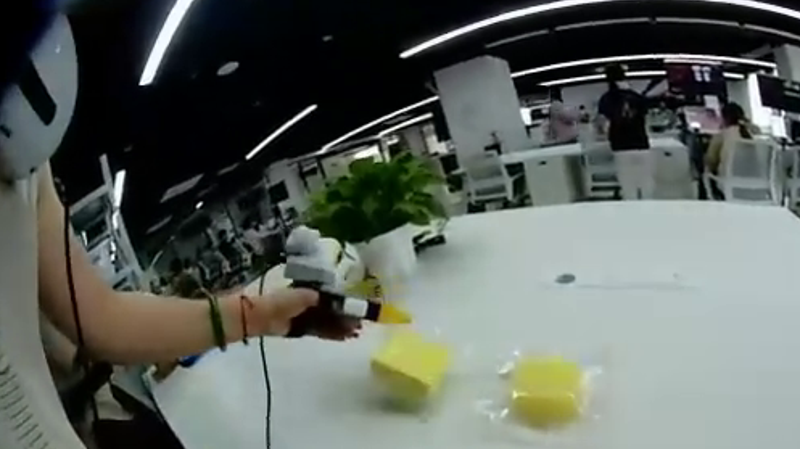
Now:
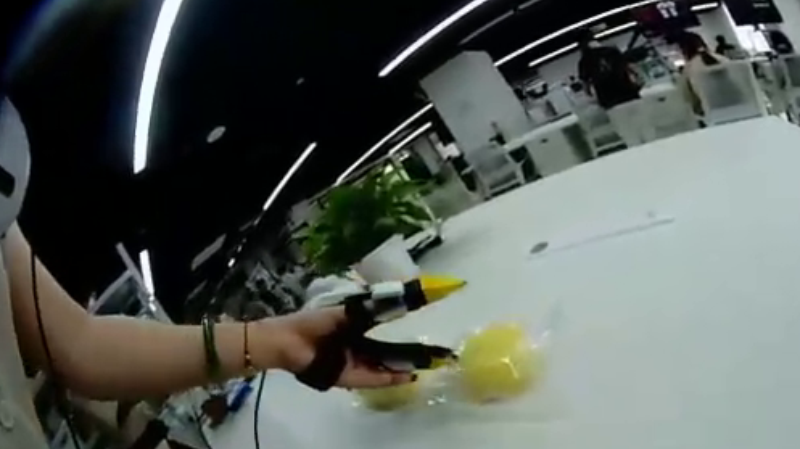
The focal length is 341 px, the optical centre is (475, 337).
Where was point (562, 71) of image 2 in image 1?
[573, 99]
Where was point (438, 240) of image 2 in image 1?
[440, 239]
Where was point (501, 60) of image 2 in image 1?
[518, 73]
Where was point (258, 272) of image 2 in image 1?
[221, 221]
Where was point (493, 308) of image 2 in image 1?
[520, 329]
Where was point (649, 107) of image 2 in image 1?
[654, 158]
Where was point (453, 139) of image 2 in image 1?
[449, 137]
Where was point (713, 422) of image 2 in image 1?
out of view
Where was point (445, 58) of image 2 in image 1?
[466, 57]
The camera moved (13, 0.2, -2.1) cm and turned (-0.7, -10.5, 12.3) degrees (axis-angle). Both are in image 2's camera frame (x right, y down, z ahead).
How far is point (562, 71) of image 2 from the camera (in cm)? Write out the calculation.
In image 1: (573, 99)
Lens distortion: too large to triangulate
Estimated depth ≈ 436.1 cm
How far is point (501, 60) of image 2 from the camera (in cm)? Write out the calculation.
In image 1: (518, 73)
Lens distortion: too large to triangulate
Estimated depth ≈ 435.6 cm
